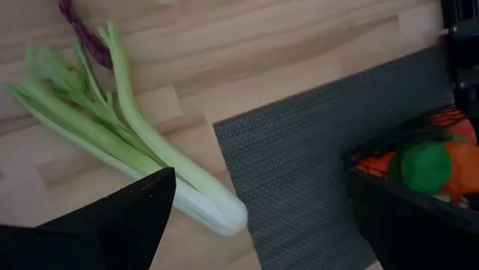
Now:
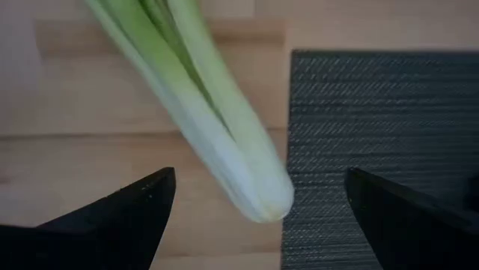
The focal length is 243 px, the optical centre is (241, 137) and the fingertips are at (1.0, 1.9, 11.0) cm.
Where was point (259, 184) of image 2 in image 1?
[223, 211]
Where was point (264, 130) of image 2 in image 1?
[213, 176]
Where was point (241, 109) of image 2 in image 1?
[195, 171]
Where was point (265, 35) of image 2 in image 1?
[193, 121]
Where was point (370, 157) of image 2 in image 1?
[283, 166]
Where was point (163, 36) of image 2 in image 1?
[134, 147]
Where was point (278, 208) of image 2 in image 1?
[241, 221]
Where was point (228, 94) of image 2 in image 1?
[184, 166]
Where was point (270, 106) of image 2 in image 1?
[210, 160]
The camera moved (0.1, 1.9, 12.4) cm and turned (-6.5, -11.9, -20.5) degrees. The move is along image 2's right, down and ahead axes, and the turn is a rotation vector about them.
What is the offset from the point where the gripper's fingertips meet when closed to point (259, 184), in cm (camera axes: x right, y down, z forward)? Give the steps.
Match in image 1: (223, 211)
Lens distortion: small
Corrected for the turn = (223, 211) rotated by (6.5, 11.9, 20.5) degrees = (253, 180)
Parallax in x = 253 − 259 = -6 px, too small to triangulate
Depth by eye ≈ 19.6 cm
Right of the camera = (x − centre x) × depth ÷ focal length = (259 − 241) × 19.6 ÷ 243 = 1.5 cm
Down from the camera = (y − centre y) × depth ÷ focal length = (184 − 137) × 19.6 ÷ 243 = 3.8 cm
Offset = (right, down, depth) − fingertips = (1.5, 3.8, 19.6) − (1.0, 1.9, 11.0) = (0.5, 1.9, 8.6) cm
If I closed now, would that point be between the fingertips? no
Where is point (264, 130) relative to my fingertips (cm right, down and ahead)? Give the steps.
Match in image 1: (213, 176)
Lens distortion: small, but the parallax is too slight for a reliable depth
Depth by eye ≈ 19.7 cm
Right of the camera = (x − centre x) × depth ÷ focal length = (264 − 241) × 19.7 ÷ 243 = 1.9 cm
Down from the camera = (y − centre y) × depth ÷ focal length = (130 − 137) × 19.7 ÷ 243 = -0.6 cm
Offset = (right, down, depth) − fingertips = (1.9, -0.6, 19.7) − (1.0, 1.9, 11.0) = (0.9, -2.5, 8.7) cm
If I closed now, would that point be between the fingertips? no
